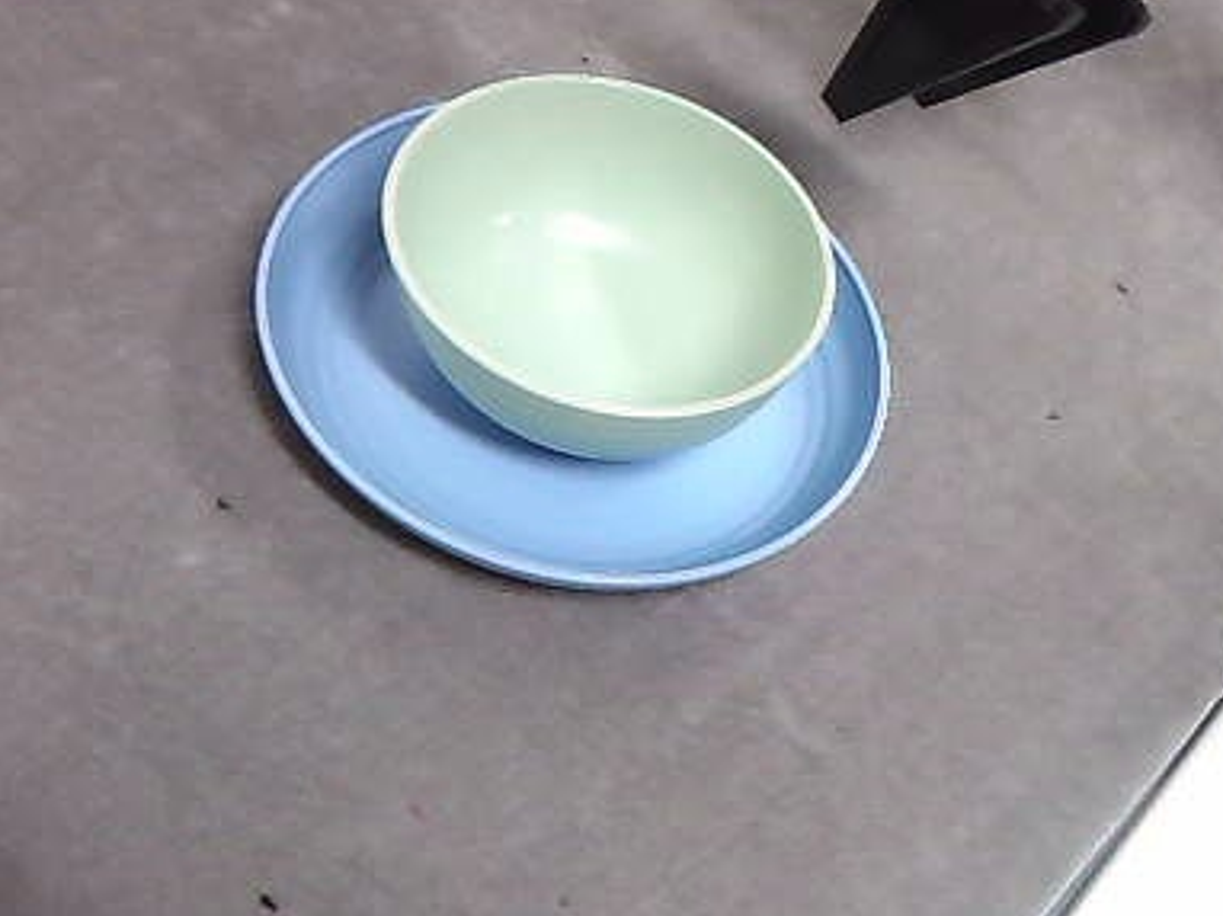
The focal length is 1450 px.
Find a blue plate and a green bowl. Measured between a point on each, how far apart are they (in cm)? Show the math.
Blue plate: pixel (526, 510), depth ≈ 44.2 cm
Green bowl: pixel (613, 261), depth ≈ 50.5 cm
Gap in the image plane ≈ 9.4 cm
Depth gap = 50.5 - 44.2 = 6.3 cm
Total distance = √(gap in the image plane² + depth gap²) = √(9.4² + 6.3²) = 11.3 cm
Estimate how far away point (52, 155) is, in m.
0.471
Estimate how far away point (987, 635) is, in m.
0.471
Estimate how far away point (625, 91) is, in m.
0.469
